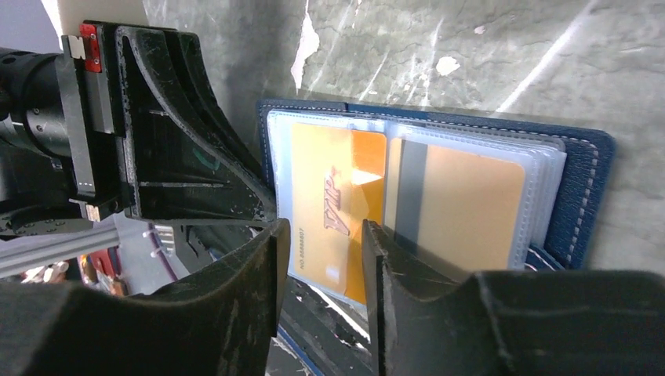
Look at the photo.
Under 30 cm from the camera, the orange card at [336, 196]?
Yes
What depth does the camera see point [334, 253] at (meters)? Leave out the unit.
0.174
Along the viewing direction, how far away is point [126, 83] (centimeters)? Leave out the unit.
15.8
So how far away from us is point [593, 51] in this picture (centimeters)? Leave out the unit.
9.3
